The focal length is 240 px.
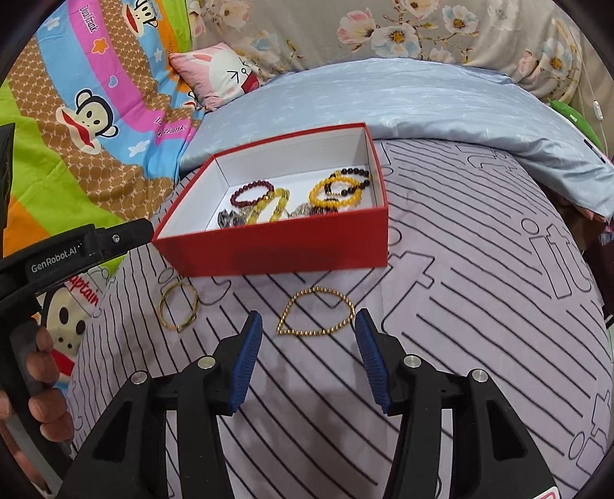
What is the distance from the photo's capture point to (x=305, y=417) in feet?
0.460

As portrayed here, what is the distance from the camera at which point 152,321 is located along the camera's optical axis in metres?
0.225

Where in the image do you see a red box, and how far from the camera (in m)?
[268, 250], 0.196 m

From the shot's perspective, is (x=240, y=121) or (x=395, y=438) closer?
(x=395, y=438)

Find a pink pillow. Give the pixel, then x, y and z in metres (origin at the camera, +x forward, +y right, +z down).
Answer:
[222,73], at (0.705, -0.348, -0.756)

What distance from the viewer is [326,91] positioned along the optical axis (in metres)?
0.550

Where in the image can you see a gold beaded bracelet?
(316, 311)

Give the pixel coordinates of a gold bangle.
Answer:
(178, 309)

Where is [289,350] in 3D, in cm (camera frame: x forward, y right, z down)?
(17.6, -1.5, 7.2)

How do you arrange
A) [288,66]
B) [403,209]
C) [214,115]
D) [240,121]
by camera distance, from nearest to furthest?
[403,209] → [240,121] → [214,115] → [288,66]

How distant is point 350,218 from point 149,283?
0.875ft

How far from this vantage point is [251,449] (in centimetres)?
12.9

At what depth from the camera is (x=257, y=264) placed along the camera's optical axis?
216 millimetres

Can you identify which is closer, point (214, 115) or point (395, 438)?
point (395, 438)

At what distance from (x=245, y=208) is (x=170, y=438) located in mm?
283

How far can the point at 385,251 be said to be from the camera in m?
0.186

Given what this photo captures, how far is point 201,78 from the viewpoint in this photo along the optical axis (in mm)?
669

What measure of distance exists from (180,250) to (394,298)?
0.659 feet

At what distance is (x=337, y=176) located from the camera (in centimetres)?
30.3

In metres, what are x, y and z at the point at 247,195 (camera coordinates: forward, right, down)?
(0.330, -0.088, -0.091)

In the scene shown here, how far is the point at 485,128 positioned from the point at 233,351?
470mm
